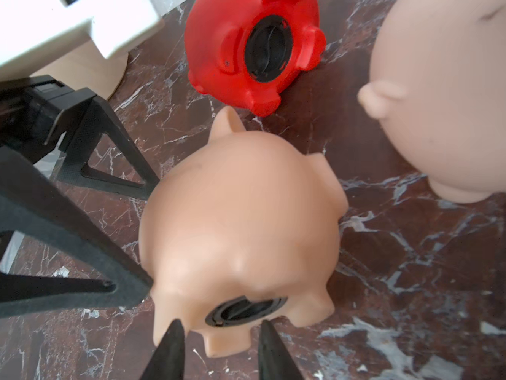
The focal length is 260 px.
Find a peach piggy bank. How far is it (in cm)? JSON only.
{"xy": [241, 211], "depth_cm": 11.1}
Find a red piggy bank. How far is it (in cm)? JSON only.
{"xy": [256, 33], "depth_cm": 18.8}
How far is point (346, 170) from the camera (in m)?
0.187
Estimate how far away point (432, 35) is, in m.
0.092
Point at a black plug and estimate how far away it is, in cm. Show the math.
Pixel: (247, 308)
Opposite edges: (206, 321), (285, 297)
Size in the image = √((285 - 206)² + (321 - 297)²) = 83 px
Real size ≈ 3.9 cm
Distance = focal length · real size / size in the image = 260 · 3.9 / 83 = 12.2 cm
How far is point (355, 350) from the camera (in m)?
0.147
